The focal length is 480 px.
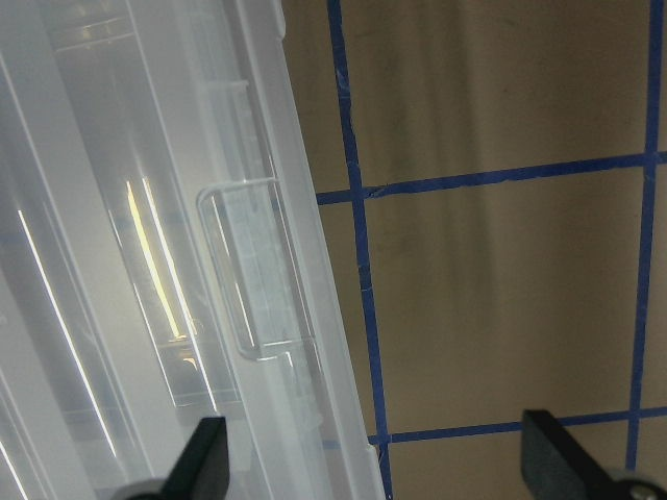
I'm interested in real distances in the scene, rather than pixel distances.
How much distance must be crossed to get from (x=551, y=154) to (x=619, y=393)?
0.775ft

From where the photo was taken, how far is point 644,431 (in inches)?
18.12

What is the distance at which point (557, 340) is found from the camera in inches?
17.07

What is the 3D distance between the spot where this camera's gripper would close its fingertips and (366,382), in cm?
29.6

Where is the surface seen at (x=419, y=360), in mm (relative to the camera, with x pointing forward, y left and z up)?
(441, -76, -101)

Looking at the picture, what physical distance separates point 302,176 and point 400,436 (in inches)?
12.75

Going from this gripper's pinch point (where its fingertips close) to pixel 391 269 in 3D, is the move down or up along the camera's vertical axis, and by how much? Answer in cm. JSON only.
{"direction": "up", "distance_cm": 4.1}

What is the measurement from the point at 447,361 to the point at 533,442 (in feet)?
1.025

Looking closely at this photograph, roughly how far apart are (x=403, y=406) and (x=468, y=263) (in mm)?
151

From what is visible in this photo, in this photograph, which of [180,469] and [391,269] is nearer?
[180,469]

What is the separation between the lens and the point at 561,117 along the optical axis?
0.379m

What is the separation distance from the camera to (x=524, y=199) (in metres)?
0.397

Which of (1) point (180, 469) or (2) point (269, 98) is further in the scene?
(2) point (269, 98)

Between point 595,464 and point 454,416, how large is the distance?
0.365 metres

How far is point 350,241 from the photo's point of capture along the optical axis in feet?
1.343

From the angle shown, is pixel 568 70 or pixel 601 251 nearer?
pixel 568 70

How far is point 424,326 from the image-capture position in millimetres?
431

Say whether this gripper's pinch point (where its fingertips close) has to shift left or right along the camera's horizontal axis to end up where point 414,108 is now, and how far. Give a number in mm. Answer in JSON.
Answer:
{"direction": "right", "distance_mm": 49}

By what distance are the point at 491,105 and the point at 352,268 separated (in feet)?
0.561

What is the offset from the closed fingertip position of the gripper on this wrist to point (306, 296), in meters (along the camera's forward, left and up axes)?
(0.084, 0.026, 0.034)

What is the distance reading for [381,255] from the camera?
1.354 ft

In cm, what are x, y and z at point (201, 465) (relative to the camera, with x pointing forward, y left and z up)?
(11.8, 3.3, -5.2)

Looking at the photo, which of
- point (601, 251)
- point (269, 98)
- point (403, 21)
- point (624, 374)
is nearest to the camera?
point (269, 98)

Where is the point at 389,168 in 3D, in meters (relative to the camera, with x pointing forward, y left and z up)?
(0.391, -0.043, 0.066)

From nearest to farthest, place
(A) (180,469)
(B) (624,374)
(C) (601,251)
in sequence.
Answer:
1. (A) (180,469)
2. (C) (601,251)
3. (B) (624,374)

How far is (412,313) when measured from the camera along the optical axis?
428 mm

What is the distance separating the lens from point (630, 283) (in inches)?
16.43
